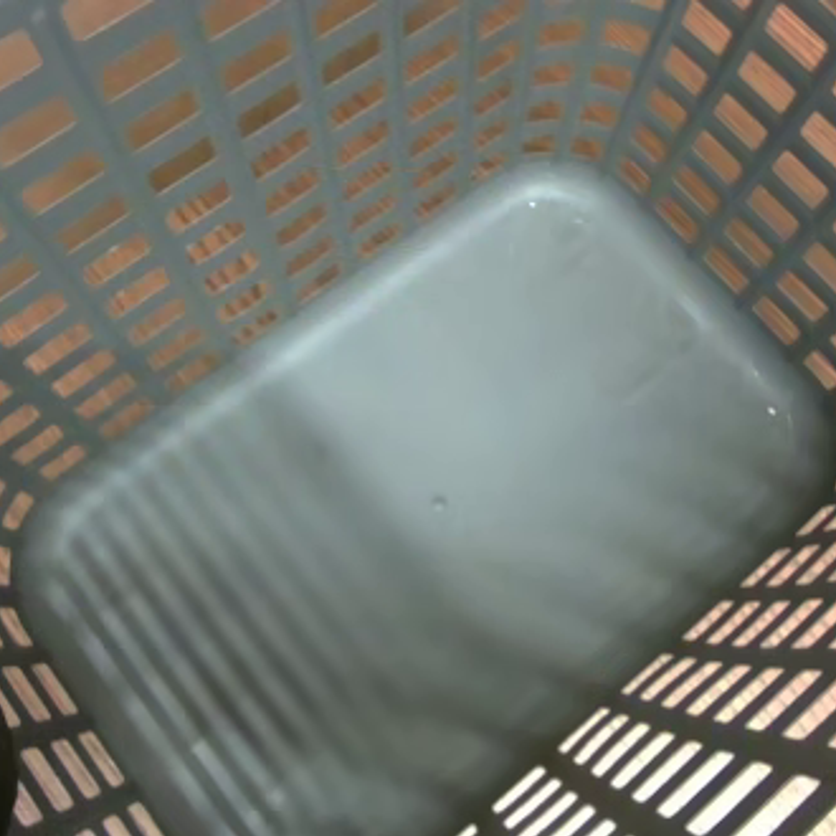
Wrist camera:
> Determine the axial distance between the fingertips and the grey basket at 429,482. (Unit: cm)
Around 27.9 cm
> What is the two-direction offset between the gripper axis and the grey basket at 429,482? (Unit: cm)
Left: 0.2 cm, down: 11.2 cm
